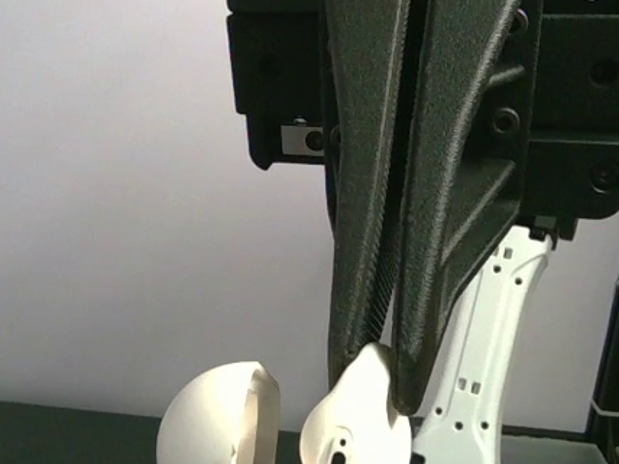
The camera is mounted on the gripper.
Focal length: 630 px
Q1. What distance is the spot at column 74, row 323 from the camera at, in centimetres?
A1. From the lens, the spot at column 74, row 323 is about 80.5cm away.

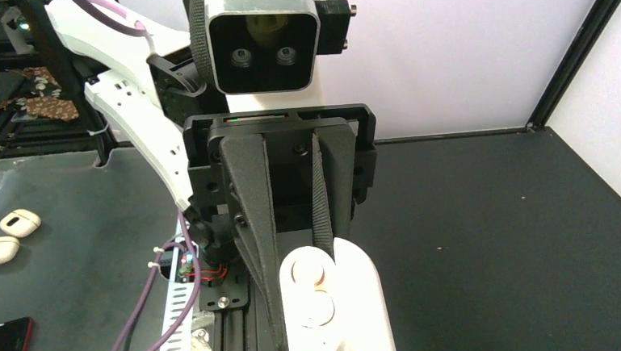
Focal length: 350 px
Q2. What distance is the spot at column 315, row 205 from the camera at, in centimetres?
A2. From the lens, the spot at column 315, row 205 is about 14.8cm away.

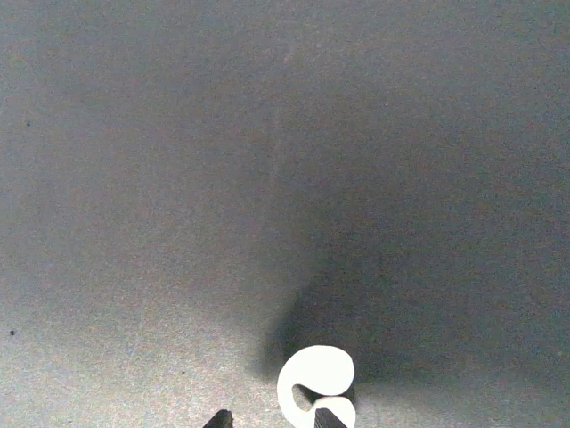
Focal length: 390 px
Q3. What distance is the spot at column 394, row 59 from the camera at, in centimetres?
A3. From the lens, the spot at column 394, row 59 is about 11.8cm away.

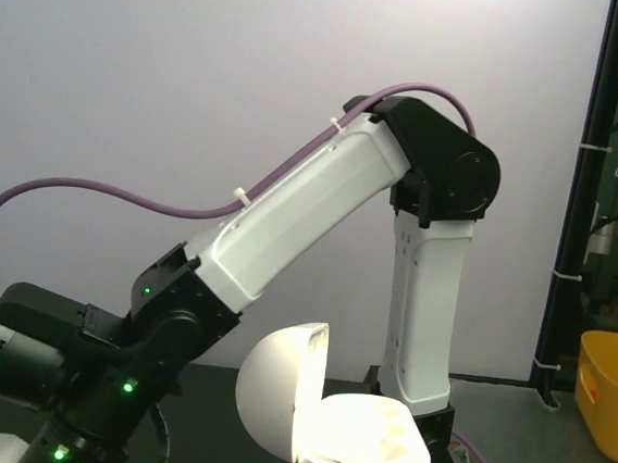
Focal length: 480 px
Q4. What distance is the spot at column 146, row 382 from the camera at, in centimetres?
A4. From the lens, the spot at column 146, row 382 is about 33.3cm away.

